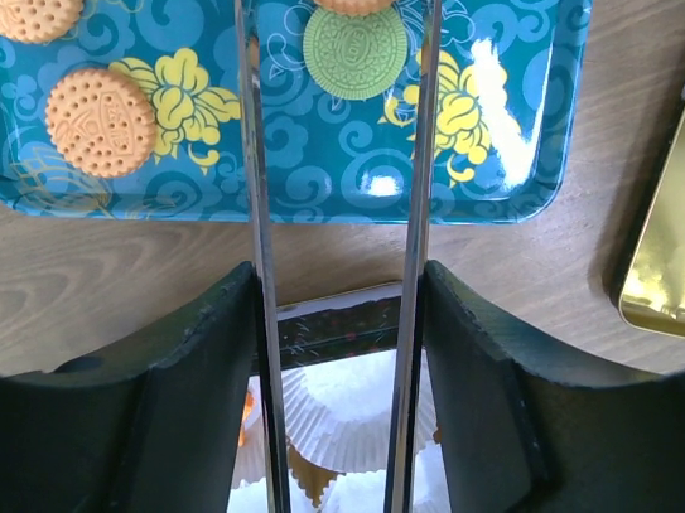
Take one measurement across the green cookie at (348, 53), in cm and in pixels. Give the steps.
Physical size ≈ 4.4 cm
Edges: (303, 53), (406, 54)
Size in the image = √((406 − 303)² + (54 − 53)²) = 103 px
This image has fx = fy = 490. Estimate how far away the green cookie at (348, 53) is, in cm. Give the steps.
Depth = focal length × physical size / size in the image = 490 × 4.4 / 103 = 20.9 cm
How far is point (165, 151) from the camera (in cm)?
23.0
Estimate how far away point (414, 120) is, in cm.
22.5
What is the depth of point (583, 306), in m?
0.259
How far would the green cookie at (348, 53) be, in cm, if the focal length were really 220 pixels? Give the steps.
Depth = focal length × physical size / size in the image = 220 × 4.4 / 103 = 9.4 cm
